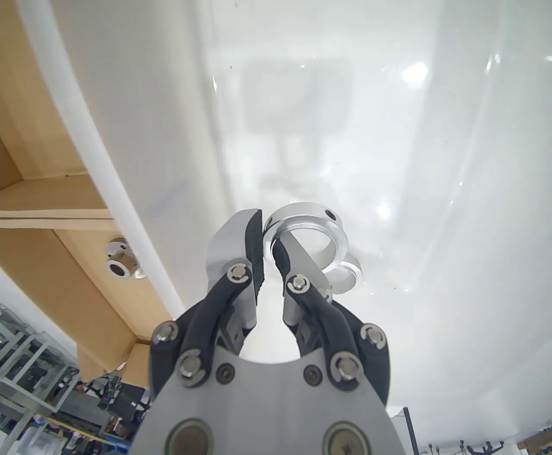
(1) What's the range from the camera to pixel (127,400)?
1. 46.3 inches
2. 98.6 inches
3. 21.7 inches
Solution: 2.
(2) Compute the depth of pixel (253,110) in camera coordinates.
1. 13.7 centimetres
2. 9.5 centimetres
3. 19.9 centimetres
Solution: 1.
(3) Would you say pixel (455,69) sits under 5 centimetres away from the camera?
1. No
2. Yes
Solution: 1.
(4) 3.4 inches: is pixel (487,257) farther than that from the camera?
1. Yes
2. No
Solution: 1.
